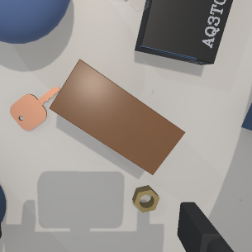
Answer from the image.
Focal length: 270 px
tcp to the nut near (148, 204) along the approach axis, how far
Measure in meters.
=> 0.099 meters
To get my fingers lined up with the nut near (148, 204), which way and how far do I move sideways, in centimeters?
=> 5.0 centimeters to the right
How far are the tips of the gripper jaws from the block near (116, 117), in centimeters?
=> 6.8 centimeters
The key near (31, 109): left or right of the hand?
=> left
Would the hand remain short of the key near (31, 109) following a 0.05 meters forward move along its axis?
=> yep
